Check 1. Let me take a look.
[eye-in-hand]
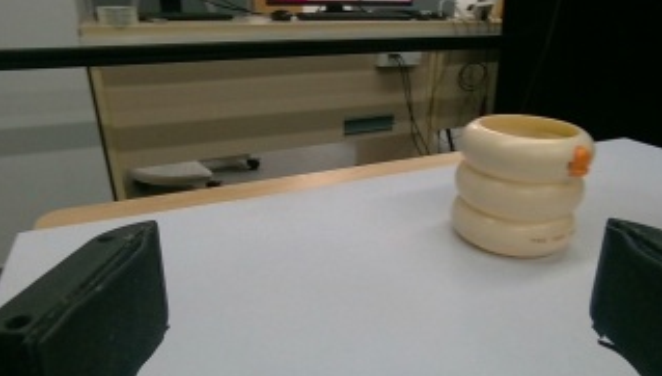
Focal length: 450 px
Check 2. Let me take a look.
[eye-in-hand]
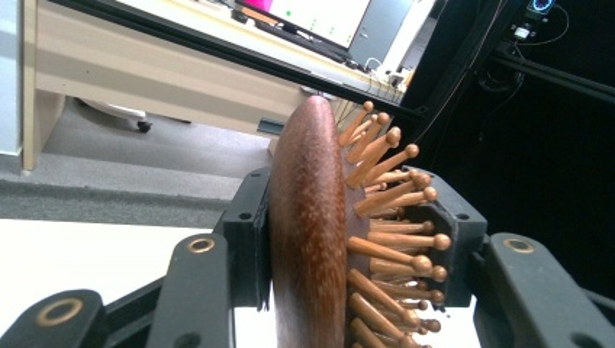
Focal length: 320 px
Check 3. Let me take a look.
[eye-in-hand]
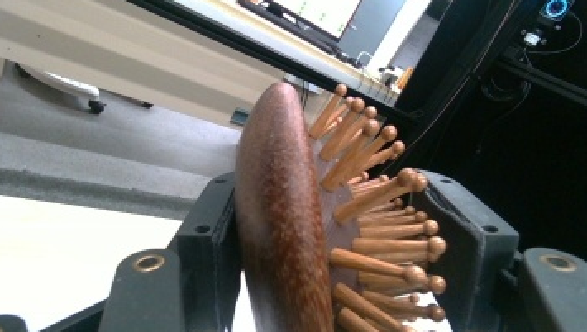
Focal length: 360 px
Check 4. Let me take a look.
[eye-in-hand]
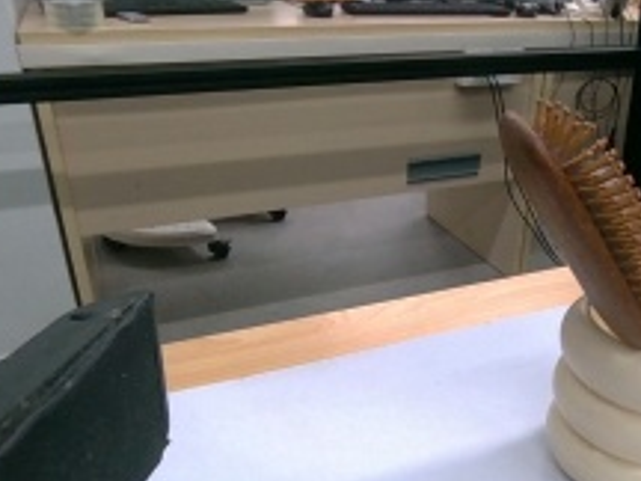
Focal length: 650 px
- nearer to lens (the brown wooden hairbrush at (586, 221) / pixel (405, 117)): The brown wooden hairbrush at (586, 221).
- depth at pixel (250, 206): 1553 millimetres.
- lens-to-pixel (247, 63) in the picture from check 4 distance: 1136 millimetres.
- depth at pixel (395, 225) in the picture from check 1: 423 millimetres.
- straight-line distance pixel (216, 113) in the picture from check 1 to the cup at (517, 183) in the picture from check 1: 1256 millimetres.
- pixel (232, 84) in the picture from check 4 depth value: 1095 millimetres.
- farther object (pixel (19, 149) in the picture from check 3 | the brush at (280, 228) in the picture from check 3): Pixel (19, 149) in the picture from check 3.
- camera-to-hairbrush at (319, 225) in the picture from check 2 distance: 68 millimetres.
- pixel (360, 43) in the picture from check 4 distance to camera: 1421 millimetres.
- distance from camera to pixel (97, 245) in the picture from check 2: 301 millimetres.
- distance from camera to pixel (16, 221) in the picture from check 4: 1366 millimetres.
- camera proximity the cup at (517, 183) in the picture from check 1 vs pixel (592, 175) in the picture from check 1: The cup at (517, 183) in the picture from check 1.
